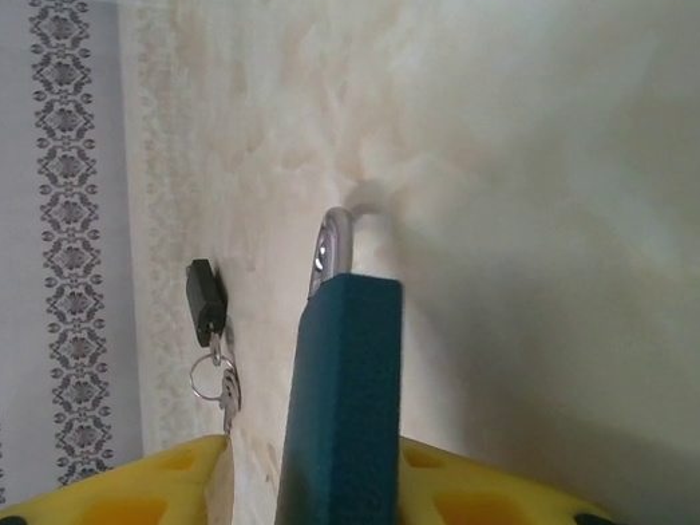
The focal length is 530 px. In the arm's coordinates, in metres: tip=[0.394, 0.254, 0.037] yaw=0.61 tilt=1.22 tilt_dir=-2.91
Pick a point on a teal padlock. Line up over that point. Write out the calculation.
Teal padlock: pixel (341, 405)
Going straight down, the gripper lands at: (427, 437)
Error right in the image ≈ 0.023 m, after correcting for the viewing angle (in raw pixels, the point is left of the landing spot)
Error up in the image ≈ 0.019 m
Image right, in the arm's axes = (cos(yaw), sin(yaw)) = (cos(0.61), sin(0.61)) = (0.820, 0.573)
Image up, in the arm's axes = (-sin(yaw), cos(yaw)) = (-0.573, 0.820)
Move = error right × image right + error up × image up = 0.023 × (0.820, 0.573) + 0.019 × (-0.573, 0.820) = (0.008, 0.029) m
New position = tip + move = (0.394, 0.254) + (0.008, 0.029) = (0.402, 0.283) m
Distance to move = √(0.008² + 0.029²) = 0.030 m
Lined up to begin with (within 0.02 m)? 0.030 ≥ 0.02, so no
